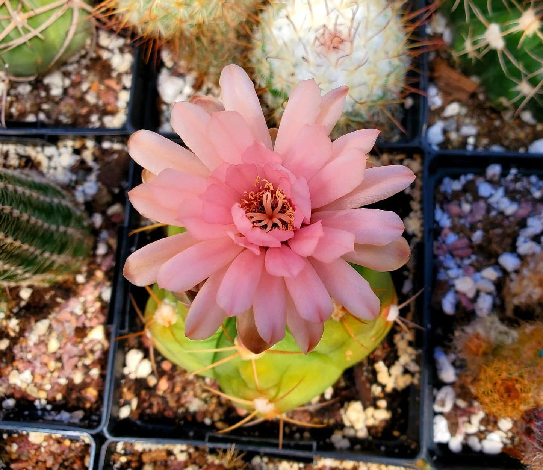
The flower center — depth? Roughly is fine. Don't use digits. Thirteen centimetres.
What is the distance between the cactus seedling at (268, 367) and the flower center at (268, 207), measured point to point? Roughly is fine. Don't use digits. Five centimetres.
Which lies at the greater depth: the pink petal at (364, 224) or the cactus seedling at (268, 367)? The cactus seedling.
